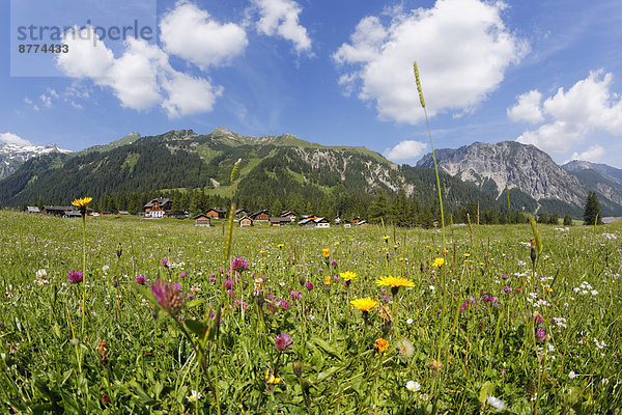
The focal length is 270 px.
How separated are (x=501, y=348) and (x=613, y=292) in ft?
10.4

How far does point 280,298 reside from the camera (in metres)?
3.44

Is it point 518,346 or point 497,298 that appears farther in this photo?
point 497,298

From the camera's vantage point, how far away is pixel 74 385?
1867 millimetres

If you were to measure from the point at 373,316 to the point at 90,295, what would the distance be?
143 inches

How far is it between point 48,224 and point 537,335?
72.0ft

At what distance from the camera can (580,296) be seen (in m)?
3.83

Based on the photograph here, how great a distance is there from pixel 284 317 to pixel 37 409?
179 centimetres

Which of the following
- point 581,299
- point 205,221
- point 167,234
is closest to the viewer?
point 581,299

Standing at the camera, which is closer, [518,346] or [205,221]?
[518,346]

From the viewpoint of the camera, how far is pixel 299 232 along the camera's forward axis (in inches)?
613

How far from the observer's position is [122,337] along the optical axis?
94.6 inches

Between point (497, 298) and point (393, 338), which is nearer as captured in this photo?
point (393, 338)

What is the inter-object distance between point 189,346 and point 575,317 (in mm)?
4295

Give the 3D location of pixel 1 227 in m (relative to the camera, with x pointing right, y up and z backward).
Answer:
(-14.69, -0.96, -12.66)

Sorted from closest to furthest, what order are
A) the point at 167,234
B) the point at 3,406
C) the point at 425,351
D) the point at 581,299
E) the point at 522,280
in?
the point at 3,406
the point at 425,351
the point at 522,280
the point at 581,299
the point at 167,234

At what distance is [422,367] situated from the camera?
7.86ft

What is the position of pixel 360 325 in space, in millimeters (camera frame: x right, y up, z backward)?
(547, -1308, -2963)

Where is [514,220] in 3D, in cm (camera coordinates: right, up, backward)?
(5727, -364, -7494)

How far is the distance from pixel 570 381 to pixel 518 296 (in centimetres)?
137

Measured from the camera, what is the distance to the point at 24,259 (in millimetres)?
5922

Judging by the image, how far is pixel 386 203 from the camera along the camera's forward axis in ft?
250

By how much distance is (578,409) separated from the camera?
182 cm
